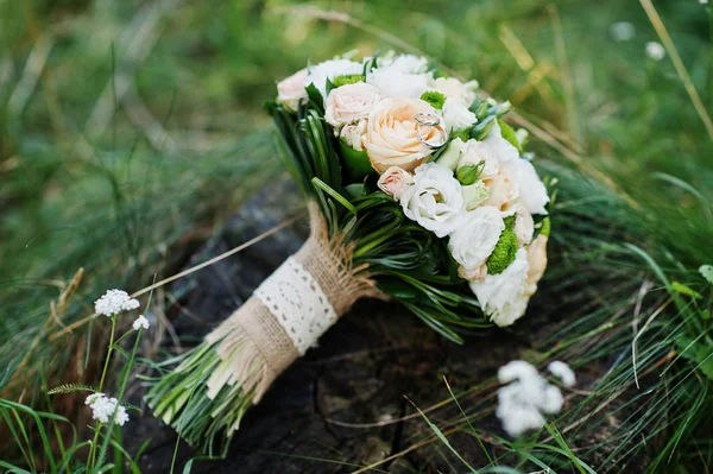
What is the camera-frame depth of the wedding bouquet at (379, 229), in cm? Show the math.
Edges: (387, 54), (219, 455)
Physical size across the line of sight ≈ 30.6 cm
Size in the image = √((387 - 219)² + (455 - 54)²) = 435 px
Focal length ≈ 1230 px
Depth = focal length × physical size / size in the image = 1230 × 30.6 / 435 = 86.5 cm
